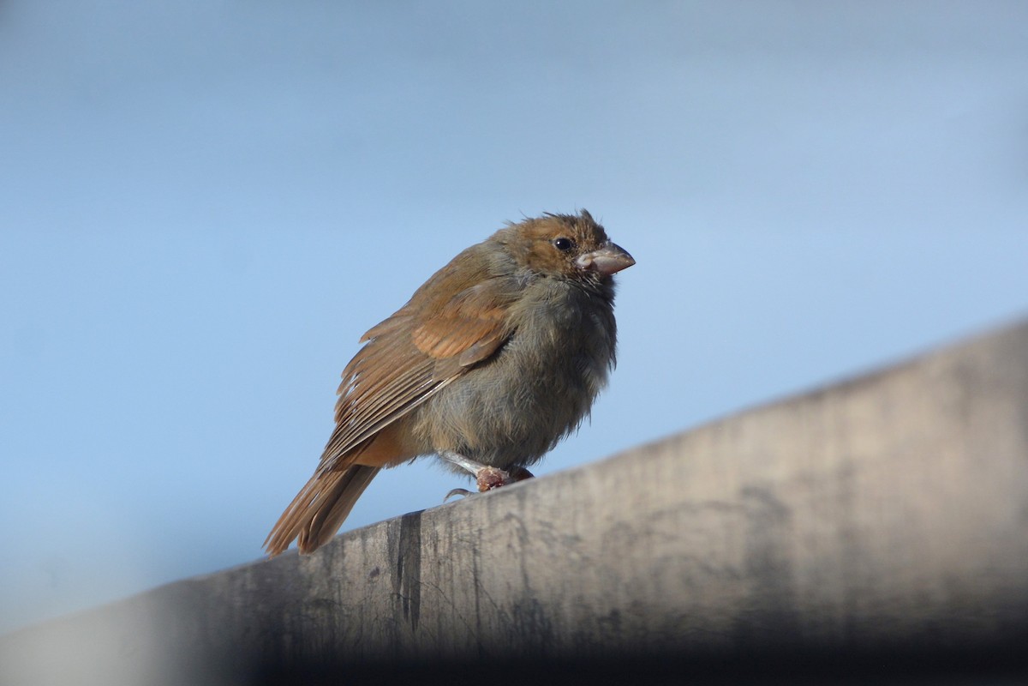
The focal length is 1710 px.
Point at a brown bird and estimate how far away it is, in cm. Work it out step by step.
Location: (471, 367)
Edge pixels: (264, 546), (618, 247)
Size in pixels = sqrt((618 - 264)**2 + (546 - 247)**2) = 463 px
Actual size ~ 10.2 cm
Distance from the camera = focal length * actual size / size in pixels = 1710 * 10.2 / 463 = 37.7 cm
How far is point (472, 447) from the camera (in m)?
0.371
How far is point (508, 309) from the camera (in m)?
0.375
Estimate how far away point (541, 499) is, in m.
0.222
